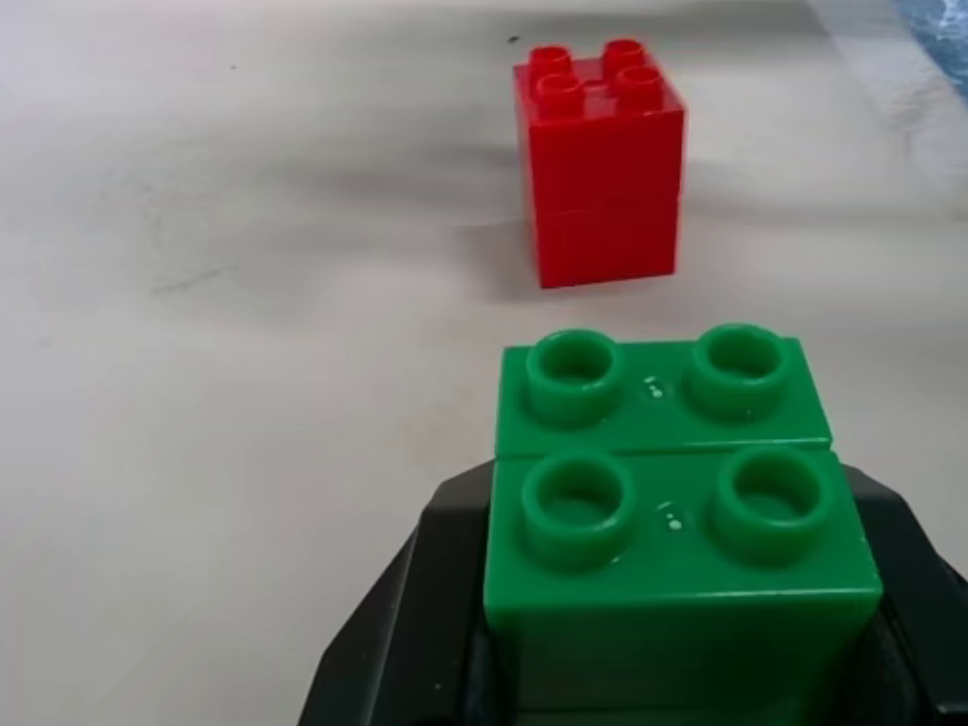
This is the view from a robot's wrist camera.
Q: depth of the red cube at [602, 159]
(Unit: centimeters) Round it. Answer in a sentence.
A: The red cube at [602, 159] is at a depth of 15cm.
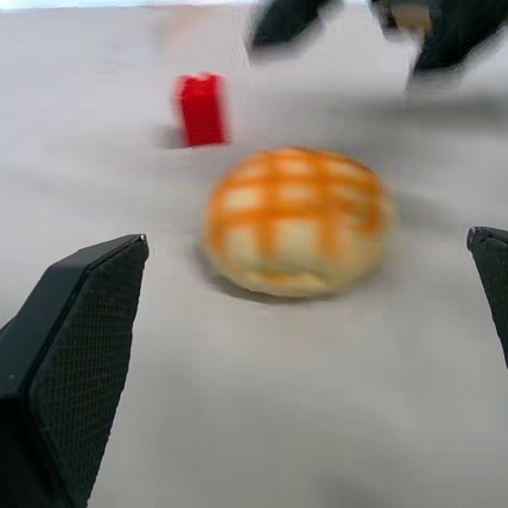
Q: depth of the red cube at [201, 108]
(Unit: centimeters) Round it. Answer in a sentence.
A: The red cube at [201, 108] is at a depth of 30cm.
